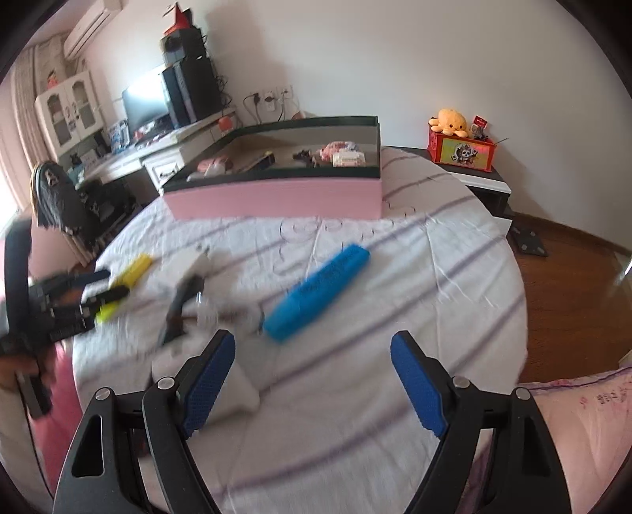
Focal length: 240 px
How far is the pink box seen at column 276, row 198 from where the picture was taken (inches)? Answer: 9.8 inches
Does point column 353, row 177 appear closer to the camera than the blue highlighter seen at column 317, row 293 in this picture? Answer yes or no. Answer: No
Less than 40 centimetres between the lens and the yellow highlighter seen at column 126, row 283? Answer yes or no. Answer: Yes
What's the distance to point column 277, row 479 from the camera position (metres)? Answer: 0.098 metres
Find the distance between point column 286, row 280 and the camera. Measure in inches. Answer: 8.0 inches
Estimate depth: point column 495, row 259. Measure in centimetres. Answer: 17.9 centimetres
